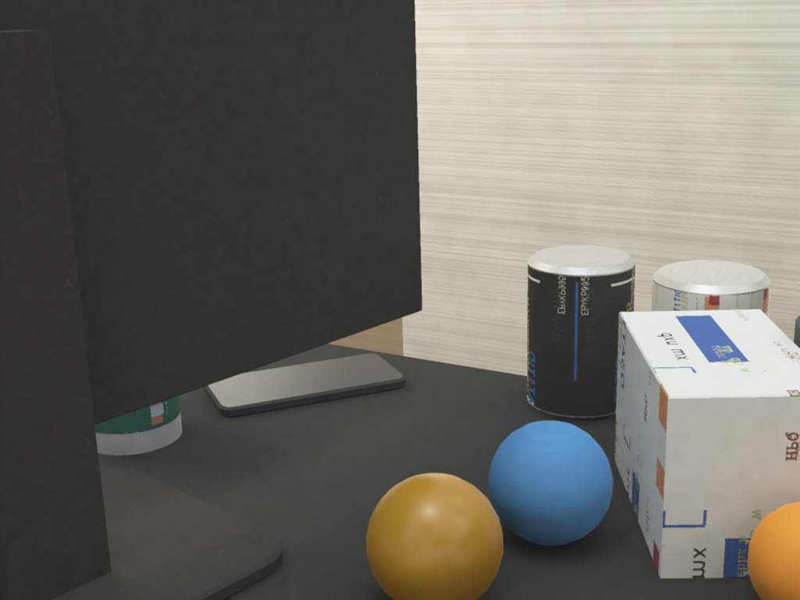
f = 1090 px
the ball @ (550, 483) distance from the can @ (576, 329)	19.7 cm
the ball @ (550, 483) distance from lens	55.7 cm
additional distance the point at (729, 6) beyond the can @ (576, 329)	27.9 cm
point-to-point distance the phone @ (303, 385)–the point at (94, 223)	30.0 cm
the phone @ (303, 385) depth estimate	81.7 cm
